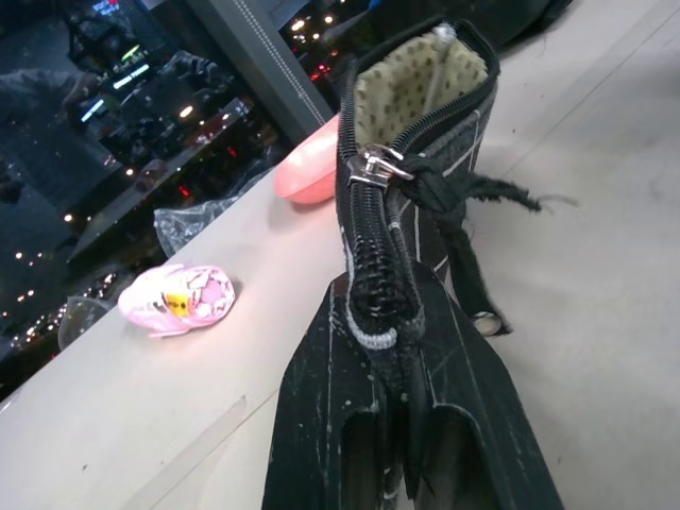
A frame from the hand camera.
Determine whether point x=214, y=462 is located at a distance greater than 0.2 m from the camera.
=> Yes
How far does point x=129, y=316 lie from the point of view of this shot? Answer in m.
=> 0.390
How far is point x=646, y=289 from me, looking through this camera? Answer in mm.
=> 159
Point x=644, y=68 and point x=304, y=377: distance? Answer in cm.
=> 32.1
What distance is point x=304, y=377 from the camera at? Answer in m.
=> 0.063
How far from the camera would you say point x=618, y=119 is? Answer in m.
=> 0.244
